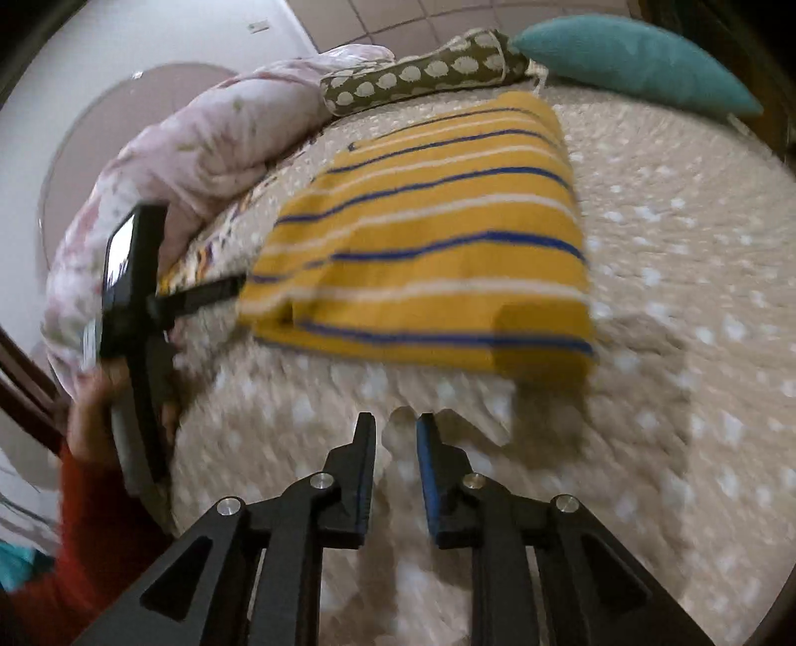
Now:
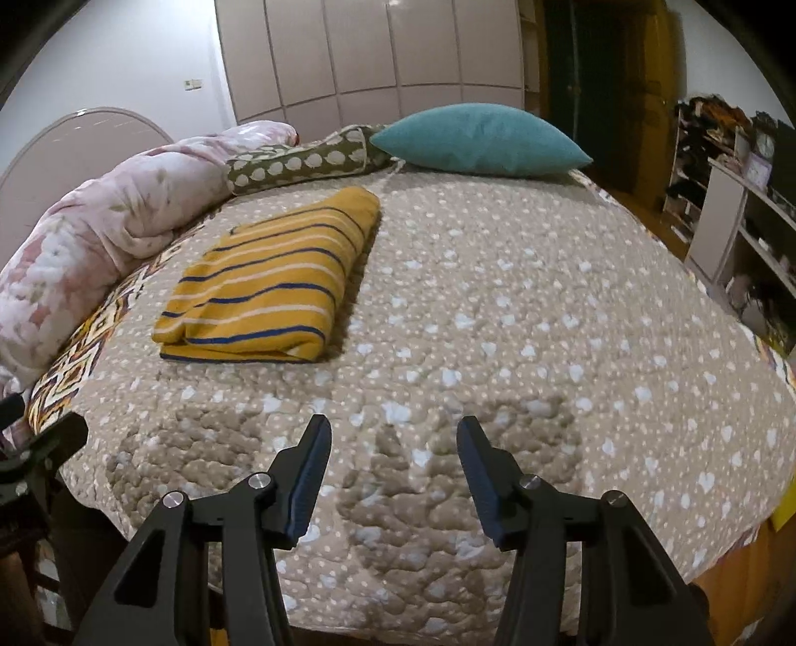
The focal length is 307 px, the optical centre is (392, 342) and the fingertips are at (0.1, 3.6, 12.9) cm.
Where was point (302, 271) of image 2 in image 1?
[527, 209]
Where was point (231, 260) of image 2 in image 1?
[363, 185]
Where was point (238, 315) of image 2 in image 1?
[399, 289]
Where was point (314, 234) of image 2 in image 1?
[515, 145]
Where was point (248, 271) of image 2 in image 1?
[403, 203]
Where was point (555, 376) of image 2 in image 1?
out of view
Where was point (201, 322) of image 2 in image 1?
[321, 296]
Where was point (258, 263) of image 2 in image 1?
[421, 189]
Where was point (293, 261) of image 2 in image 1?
[498, 189]
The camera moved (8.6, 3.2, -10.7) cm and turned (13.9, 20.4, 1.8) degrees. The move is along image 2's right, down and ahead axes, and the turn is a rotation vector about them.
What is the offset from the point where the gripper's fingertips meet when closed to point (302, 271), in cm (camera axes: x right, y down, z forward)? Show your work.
Match in image 1: (527, 209)
Lens distortion: too large to triangulate
Depth by eye ~ 24.3 cm
Right of the camera ~ -7.5 cm
Down from the camera ~ -5.9 cm
Offset = (right, down, depth) - fingertips = (-7.5, -5.9, 24.3) - (0.1, 3.6, 12.9) = (-7.6, -9.5, 11.4) cm
Would the fingertips close on that exact spot? no
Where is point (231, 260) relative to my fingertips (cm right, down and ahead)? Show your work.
Match in image 1: (363, 185)
Lens distortion: too large to triangulate
Depth by eye ~ 27.4 cm
Right of the camera ~ -16.5 cm
Down from the camera ~ -8.3 cm
Offset = (right, down, depth) - fingertips = (-16.5, -8.3, 27.4) - (0.1, 3.6, 12.9) = (-16.6, -11.9, 14.5) cm
Would the fingertips close on that exact spot? no
